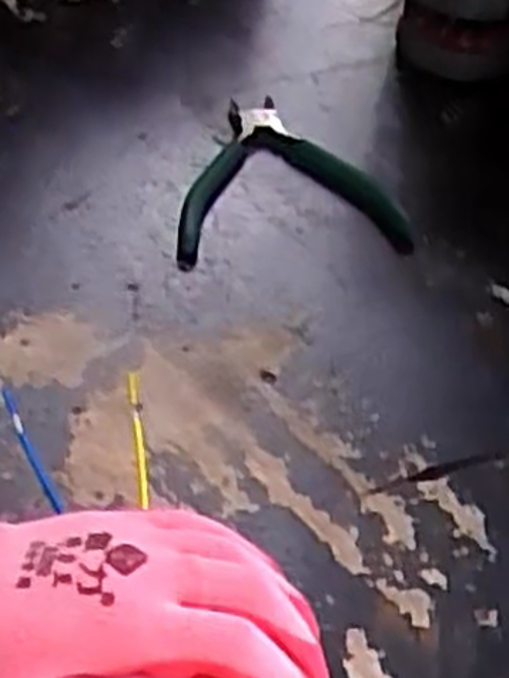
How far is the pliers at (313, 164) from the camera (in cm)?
63.8
